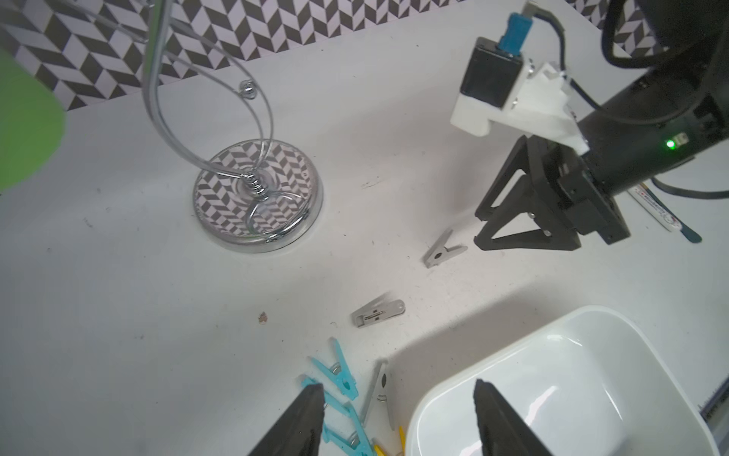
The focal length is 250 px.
The TCP must translate sideways to align with the light blue clothespin at (338, 374), by 4.2 cm to the left.
The approach depth from the fingertips to the light blue clothespin at (338, 374) is about 11.0 cm.
